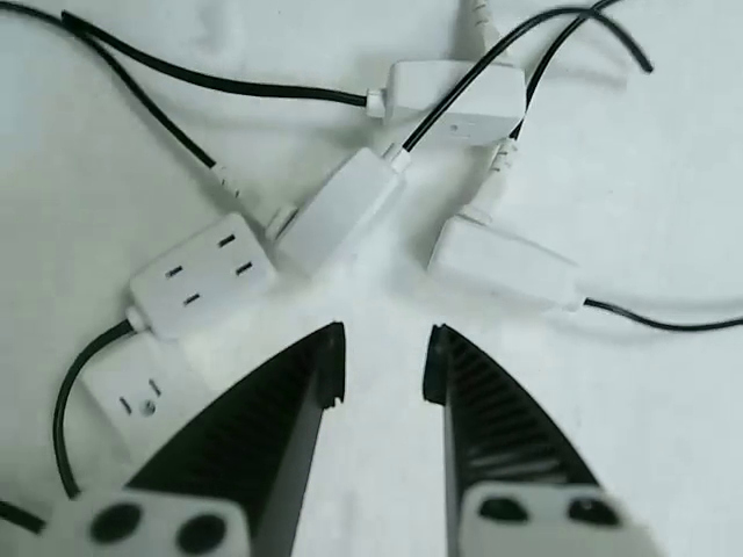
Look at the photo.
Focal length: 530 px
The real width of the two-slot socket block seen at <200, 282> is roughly 32 millimetres.
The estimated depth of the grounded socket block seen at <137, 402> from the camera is 187 millimetres.
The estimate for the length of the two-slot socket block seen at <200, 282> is 52 millimetres.
